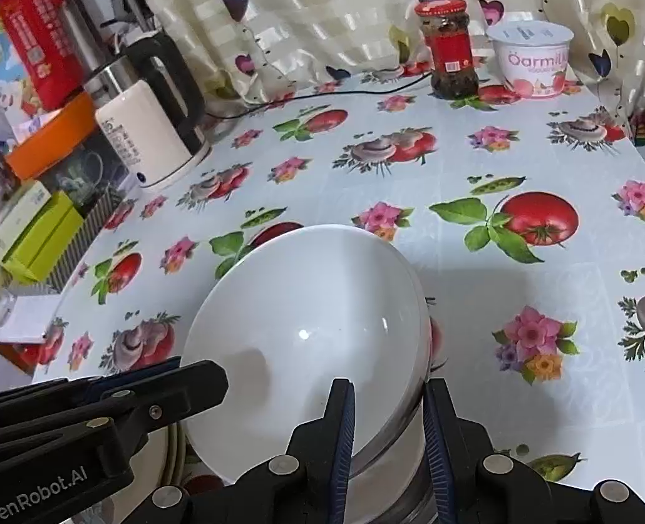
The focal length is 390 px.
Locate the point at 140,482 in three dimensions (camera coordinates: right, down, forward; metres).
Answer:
(-0.140, 0.155, 0.226)

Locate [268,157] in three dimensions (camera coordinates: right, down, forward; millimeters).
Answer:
(-77, -145, 519)

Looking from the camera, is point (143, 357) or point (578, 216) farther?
point (143, 357)

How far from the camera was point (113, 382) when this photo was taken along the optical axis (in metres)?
0.140

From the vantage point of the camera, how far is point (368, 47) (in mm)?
572

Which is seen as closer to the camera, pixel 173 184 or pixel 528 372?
pixel 528 372

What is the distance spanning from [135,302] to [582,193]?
48.6cm

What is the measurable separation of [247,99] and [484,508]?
743 mm

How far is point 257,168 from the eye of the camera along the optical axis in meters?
0.509

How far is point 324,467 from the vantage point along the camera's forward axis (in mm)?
78

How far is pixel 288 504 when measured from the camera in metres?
0.069

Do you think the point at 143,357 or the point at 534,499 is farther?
the point at 143,357

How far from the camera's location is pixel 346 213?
1.235 ft

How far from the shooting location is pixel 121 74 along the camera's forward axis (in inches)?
19.20

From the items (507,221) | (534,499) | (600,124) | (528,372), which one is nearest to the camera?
(534,499)

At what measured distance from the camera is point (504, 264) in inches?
10.62

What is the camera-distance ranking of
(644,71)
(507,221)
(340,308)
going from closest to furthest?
(340,308), (507,221), (644,71)

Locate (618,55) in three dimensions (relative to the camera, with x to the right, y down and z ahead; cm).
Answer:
(46.8, -36.4, 43.1)

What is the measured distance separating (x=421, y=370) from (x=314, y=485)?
5.5cm

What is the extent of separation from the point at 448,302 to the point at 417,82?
16.35 inches

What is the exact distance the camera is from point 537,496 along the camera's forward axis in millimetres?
57

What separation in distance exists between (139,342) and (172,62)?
0.383 m

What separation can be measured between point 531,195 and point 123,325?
45.0 centimetres
